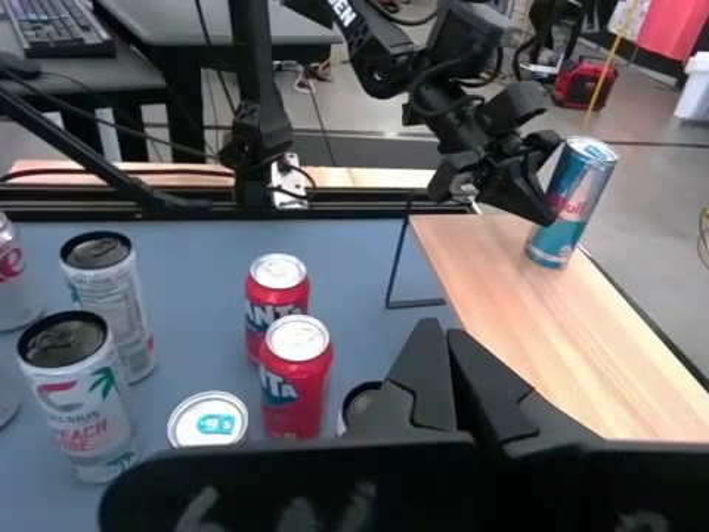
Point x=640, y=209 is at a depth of 285cm.
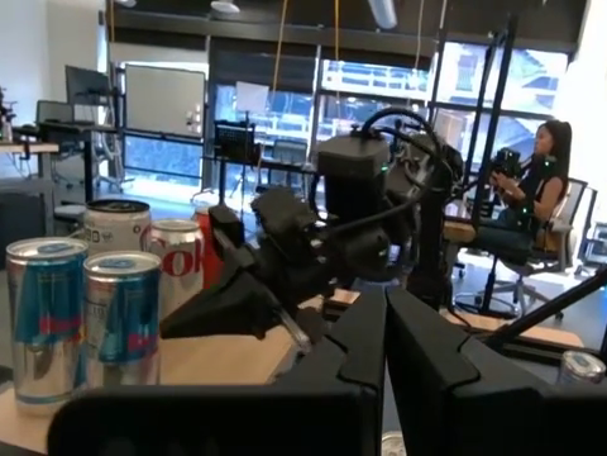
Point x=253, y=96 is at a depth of 403cm.
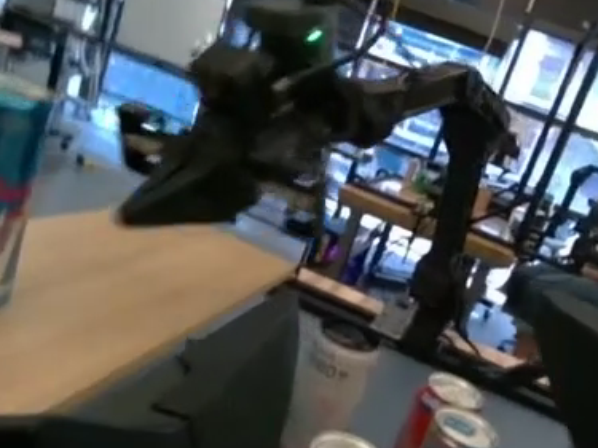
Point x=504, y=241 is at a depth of 217cm.
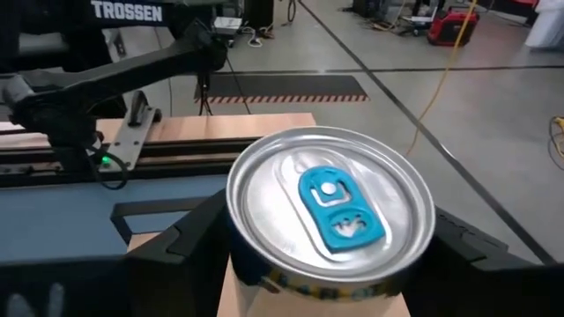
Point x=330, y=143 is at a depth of 9cm.
